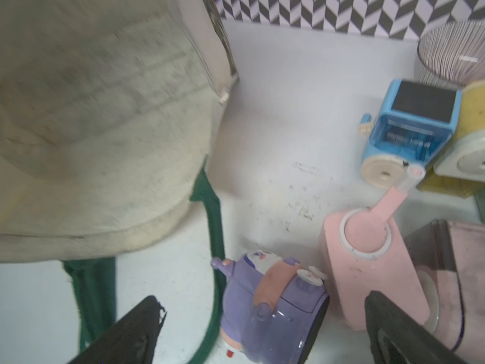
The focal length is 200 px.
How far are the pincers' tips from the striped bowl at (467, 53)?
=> Estimated at 38.8 centimetres.
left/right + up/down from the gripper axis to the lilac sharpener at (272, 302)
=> You'd move 1.5 centimetres right and 3.2 centimetres down.
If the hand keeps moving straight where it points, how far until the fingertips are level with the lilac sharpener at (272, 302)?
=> It's 2.3 centimetres.
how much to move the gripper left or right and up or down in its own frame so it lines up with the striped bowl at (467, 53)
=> You'd move 28.2 centimetres right and 11.2 centimetres up.
